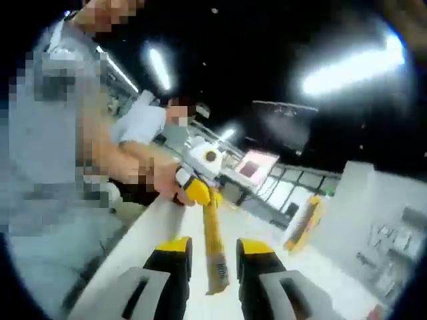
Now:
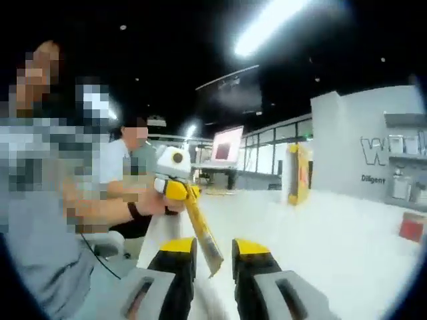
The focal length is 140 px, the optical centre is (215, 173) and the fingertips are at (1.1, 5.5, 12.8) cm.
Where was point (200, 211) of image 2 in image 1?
[218, 223]
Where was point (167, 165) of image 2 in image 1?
[197, 158]
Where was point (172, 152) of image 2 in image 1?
[207, 148]
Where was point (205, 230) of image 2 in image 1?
[220, 249]
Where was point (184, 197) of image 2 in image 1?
[206, 202]
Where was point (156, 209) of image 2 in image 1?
[165, 190]
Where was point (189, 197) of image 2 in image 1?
[211, 206]
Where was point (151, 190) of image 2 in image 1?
[169, 169]
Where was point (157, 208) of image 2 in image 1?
[167, 189]
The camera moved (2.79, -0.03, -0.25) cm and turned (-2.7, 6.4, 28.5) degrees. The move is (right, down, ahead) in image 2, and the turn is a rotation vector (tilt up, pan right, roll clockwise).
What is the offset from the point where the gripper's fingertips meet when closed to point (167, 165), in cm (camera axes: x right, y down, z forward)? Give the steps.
Match in image 1: (197, 158)
Lens distortion: too large to triangulate
Depth ≈ 30.1 cm
Right of the camera ≈ -10.7 cm
Down from the camera ≈ -1.8 cm
From the fingertips = (right, down, depth) − fingertips = (-10.7, -1.8, 30.1) − (1.1, 5.5, 12.8) = (-11.8, -7.3, 17.3) cm
Would closing now pinch that exact spot? no
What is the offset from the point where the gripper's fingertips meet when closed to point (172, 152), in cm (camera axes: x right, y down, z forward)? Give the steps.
Match in image 1: (207, 148)
Lens distortion: too large to triangulate
Depth ≈ 30.7 cm
Right of the camera ≈ -9.9 cm
Down from the camera ≈ -4.9 cm
From the fingertips = (right, down, depth) − fingertips = (-9.9, -4.9, 30.7) − (1.1, 5.5, 12.8) = (-11.0, -10.4, 17.9) cm
Would closing now pinch that exact spot? no
